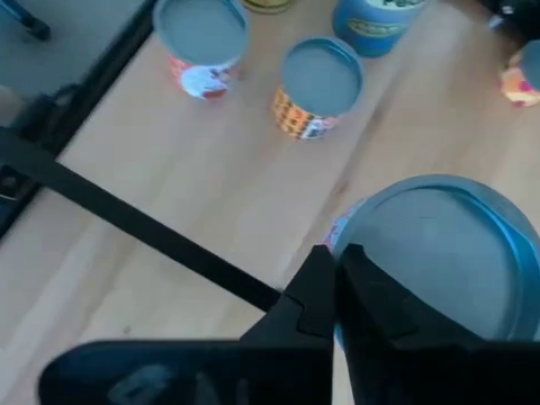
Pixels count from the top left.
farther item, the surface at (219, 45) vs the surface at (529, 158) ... the surface at (529, 158)
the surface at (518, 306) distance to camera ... 106 mm
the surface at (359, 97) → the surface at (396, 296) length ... 224 mm
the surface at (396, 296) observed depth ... 71 mm
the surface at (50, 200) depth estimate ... 327 mm
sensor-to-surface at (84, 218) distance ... 329 mm
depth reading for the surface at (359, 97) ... 268 mm
